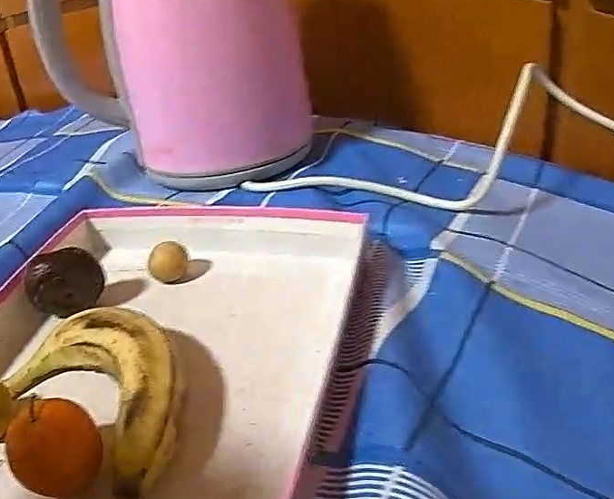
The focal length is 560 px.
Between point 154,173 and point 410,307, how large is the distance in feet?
0.816

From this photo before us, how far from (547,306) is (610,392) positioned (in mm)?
65

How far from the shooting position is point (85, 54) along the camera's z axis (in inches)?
27.54

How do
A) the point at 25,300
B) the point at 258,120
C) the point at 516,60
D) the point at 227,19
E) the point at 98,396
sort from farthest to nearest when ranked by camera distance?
the point at 516,60 → the point at 258,120 → the point at 227,19 → the point at 25,300 → the point at 98,396

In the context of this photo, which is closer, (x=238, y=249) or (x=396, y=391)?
(x=396, y=391)

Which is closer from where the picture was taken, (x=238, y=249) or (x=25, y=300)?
(x=25, y=300)

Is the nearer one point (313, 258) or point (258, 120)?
point (313, 258)

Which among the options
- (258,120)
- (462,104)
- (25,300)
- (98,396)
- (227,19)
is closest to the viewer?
(98,396)

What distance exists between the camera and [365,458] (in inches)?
7.36

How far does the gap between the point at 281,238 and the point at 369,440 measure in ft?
0.507

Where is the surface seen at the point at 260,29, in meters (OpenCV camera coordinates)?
(-0.029, -0.161, 0.381)

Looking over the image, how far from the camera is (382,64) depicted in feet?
1.696

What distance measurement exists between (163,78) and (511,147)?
0.307 m

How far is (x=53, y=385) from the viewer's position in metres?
0.247

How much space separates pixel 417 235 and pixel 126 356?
0.190 meters

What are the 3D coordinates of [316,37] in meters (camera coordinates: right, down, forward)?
(0.013, -0.216, 0.534)

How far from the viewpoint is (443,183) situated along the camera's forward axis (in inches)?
16.30

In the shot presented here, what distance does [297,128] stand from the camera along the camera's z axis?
0.430 metres

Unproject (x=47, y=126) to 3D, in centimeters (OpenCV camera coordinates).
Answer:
(-33.5, -18.3, 68.4)

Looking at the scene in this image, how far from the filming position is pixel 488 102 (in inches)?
19.06

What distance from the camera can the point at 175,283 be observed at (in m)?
0.315

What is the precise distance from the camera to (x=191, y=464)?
0.204m

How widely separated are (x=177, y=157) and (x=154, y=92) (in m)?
0.053
